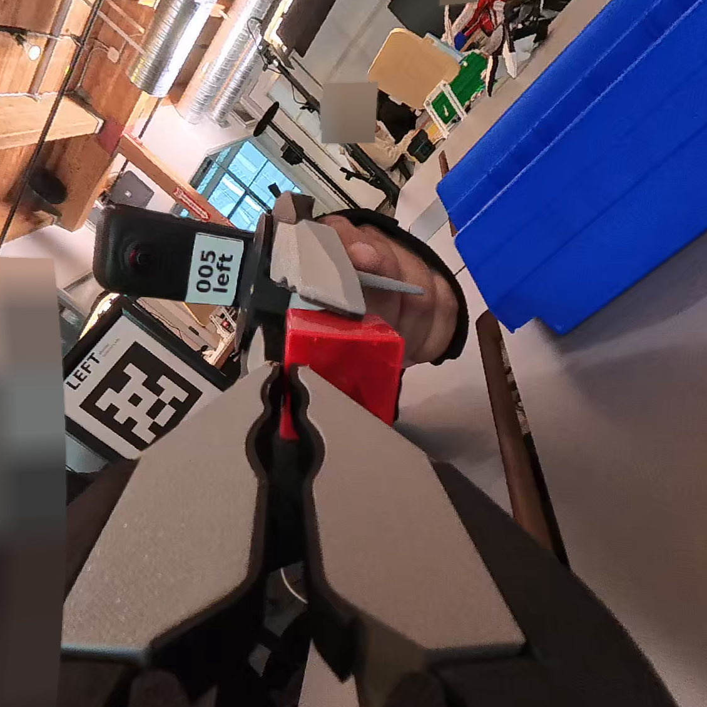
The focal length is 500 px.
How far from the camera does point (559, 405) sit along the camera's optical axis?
1.001 ft

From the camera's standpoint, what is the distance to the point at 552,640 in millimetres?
65

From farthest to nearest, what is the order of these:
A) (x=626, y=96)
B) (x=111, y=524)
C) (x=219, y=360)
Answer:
(x=219, y=360)
(x=626, y=96)
(x=111, y=524)

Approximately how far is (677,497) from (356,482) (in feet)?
0.574

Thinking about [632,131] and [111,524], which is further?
[632,131]

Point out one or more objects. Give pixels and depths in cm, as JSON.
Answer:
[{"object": "red block", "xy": [349, 360], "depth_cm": 13.9}, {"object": "coded board", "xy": [134, 393], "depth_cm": 83.5}]

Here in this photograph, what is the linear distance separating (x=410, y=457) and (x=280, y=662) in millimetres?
688

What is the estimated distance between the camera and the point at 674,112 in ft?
0.959

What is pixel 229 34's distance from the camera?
17.343ft

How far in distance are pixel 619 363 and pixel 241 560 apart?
27.3 centimetres

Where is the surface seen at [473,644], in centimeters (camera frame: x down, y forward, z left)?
(3.8, 6.3, -1.5)

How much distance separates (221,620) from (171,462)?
3.5 cm

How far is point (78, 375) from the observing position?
31.60 inches

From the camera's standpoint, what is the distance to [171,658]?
57mm

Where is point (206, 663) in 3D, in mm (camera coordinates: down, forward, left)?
(43, 62, 20)

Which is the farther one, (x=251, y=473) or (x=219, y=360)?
(x=219, y=360)

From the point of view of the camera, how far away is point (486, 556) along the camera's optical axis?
7.6cm

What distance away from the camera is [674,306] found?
298 mm
